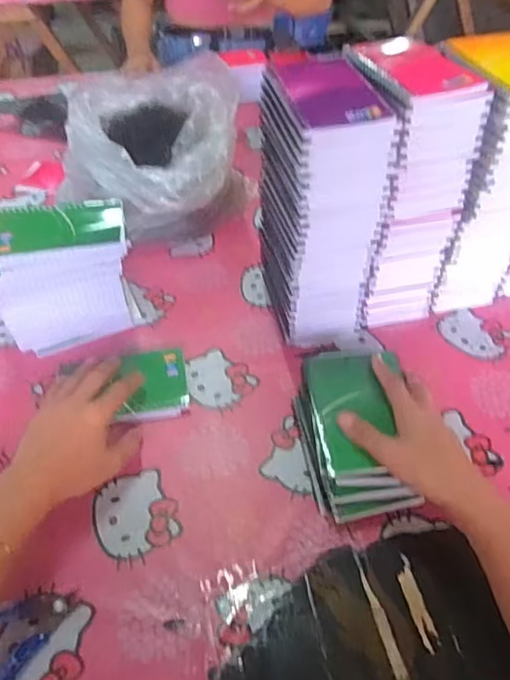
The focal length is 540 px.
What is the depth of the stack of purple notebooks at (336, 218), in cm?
59.0
